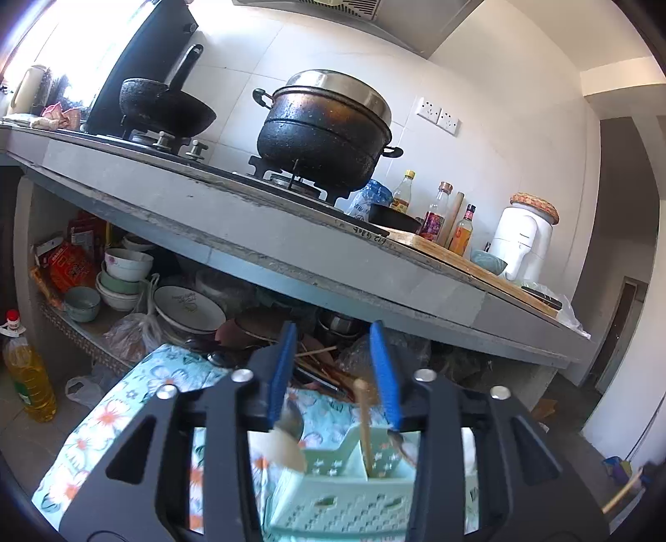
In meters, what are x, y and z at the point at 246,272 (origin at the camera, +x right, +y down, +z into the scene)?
(-0.116, 0.010, 0.324)

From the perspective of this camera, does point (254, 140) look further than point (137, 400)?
Yes

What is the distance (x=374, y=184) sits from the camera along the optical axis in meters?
0.79

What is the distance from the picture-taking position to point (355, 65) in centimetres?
73.2

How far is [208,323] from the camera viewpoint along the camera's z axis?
570 mm

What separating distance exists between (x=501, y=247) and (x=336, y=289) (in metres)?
0.73

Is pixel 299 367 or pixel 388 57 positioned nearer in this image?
pixel 299 367

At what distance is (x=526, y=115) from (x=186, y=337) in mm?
1570

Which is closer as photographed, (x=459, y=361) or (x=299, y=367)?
(x=299, y=367)

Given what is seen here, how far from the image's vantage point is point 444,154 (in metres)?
0.83

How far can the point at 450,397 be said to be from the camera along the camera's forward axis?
6.6 centimetres

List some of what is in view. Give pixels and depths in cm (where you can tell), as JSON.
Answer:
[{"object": "metal spoon", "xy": [291, 416]}, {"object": "wooden chopstick", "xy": [365, 425]}, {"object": "white spoon", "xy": [287, 452], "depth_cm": 12.4}, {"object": "black pot", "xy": [325, 128], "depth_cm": 41.1}, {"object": "wok", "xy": [166, 104], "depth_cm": 37.1}, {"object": "concrete counter", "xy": [291, 233], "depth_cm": 27.3}]

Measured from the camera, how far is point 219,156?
0.76 meters

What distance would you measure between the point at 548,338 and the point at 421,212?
23.99 inches

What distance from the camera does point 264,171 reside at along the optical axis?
52.9 cm

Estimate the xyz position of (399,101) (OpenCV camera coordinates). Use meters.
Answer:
(0.238, -0.598, 0.774)

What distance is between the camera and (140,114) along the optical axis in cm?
36.4

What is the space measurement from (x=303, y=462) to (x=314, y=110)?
19.38 inches
